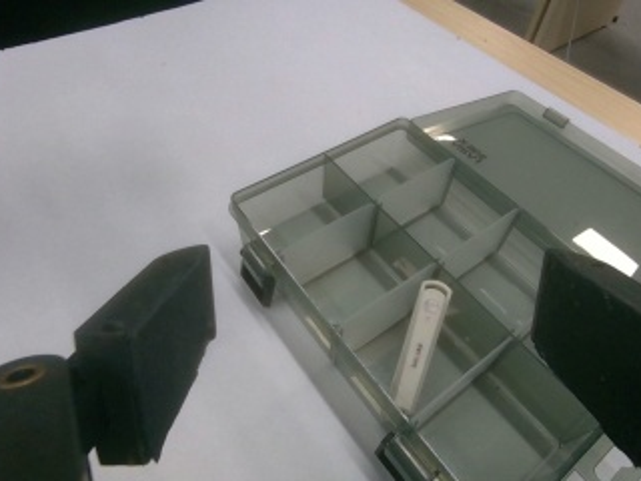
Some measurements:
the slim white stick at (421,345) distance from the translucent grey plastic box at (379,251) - 7.3 centimeters
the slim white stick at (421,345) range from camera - 19.9 centimeters
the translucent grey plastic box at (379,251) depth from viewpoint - 25.8 centimeters
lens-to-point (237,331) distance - 23.2 centimeters
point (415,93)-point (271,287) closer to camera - point (271,287)
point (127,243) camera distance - 26.5 centimeters
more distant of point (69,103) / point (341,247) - point (69,103)
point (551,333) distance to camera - 8.5 centimeters
